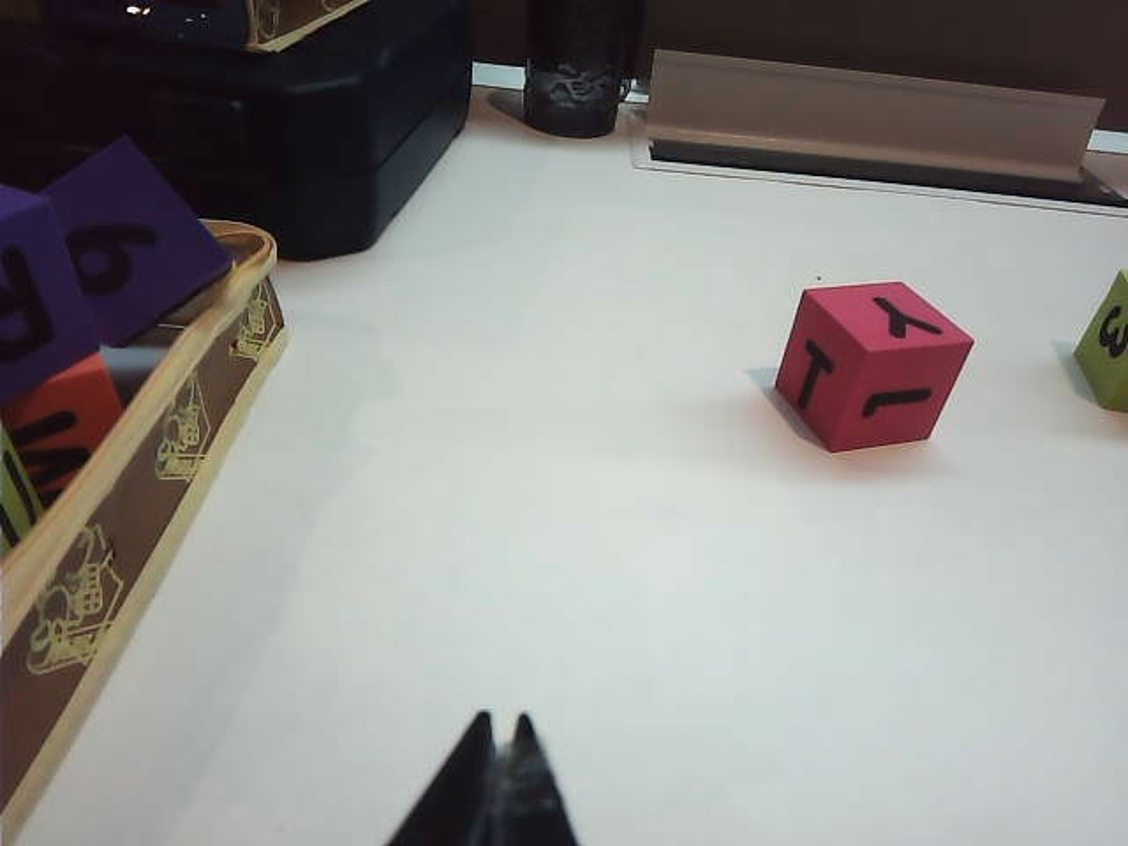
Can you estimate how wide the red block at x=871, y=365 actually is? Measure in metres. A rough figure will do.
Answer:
Close to 0.07 metres.
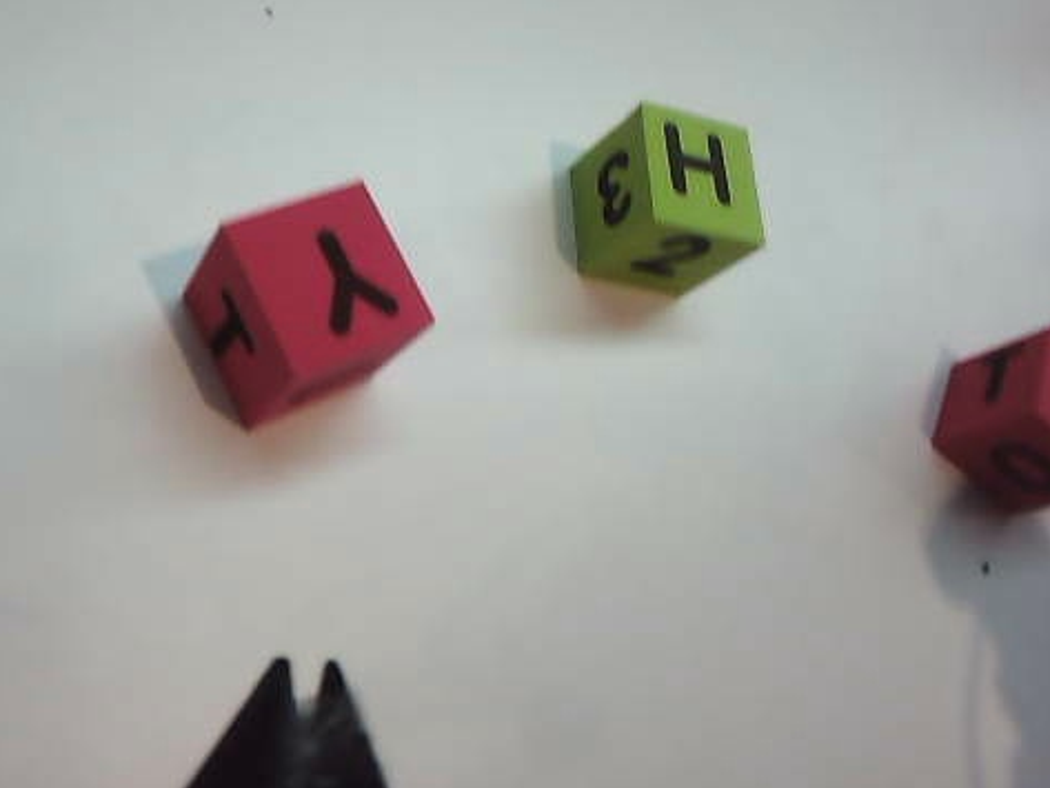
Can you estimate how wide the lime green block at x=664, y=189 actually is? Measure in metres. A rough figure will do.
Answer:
Close to 0.07 metres.
